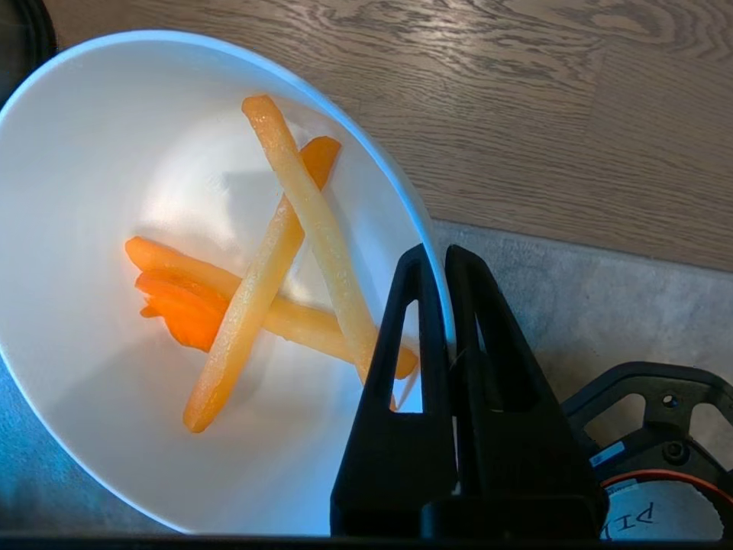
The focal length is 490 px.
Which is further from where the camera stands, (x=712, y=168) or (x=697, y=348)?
(x=697, y=348)

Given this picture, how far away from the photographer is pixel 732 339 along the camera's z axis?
2.371ft

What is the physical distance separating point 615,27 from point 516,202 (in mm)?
248

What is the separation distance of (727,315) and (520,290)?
329 mm

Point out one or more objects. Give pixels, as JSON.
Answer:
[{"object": "dish", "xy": [87, 214]}, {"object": "scraps", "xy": [263, 268]}]

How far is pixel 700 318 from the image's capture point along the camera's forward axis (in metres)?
0.71

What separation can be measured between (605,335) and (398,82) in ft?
1.59

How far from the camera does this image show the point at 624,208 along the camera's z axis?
0.67 m

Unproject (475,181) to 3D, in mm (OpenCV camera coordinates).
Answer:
(151, -129, 671)

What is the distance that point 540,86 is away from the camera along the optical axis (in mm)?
625

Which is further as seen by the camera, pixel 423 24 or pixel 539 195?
pixel 539 195

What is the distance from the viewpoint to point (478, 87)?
24.82 inches

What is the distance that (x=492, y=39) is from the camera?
611mm

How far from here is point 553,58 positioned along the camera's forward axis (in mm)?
613

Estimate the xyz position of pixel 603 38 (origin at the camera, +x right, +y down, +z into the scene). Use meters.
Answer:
(0.302, -0.301, 0.601)

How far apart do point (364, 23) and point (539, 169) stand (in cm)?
29.8

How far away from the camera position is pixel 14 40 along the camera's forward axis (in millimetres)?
610

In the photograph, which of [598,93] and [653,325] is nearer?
[598,93]
